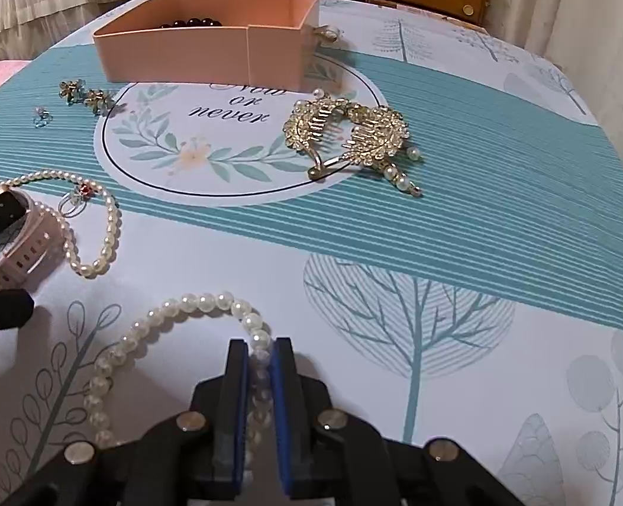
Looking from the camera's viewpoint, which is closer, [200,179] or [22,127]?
[200,179]

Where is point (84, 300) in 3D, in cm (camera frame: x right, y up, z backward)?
(-9.9, -2.1, -13.5)

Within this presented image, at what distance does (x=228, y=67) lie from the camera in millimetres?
232

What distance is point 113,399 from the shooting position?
113 millimetres

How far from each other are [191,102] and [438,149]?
0.554 feet

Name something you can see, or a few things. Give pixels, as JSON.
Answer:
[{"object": "pearl bracelet", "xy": [162, 316]}]

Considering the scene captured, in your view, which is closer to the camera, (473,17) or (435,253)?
(435,253)

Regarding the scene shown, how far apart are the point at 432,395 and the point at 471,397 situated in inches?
0.71

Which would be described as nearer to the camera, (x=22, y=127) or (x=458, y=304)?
(x=458, y=304)

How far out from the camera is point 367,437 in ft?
0.237

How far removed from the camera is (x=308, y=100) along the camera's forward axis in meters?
0.235

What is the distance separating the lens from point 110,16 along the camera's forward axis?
0.380 m

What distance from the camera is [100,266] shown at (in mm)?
144

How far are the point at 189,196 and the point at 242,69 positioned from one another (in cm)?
11.9

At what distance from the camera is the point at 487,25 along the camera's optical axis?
31.59 inches

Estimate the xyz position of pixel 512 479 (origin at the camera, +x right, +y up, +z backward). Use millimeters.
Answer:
(83, -87, -106)

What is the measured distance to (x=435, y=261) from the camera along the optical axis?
0.532 ft

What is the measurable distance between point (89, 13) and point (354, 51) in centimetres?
126.6
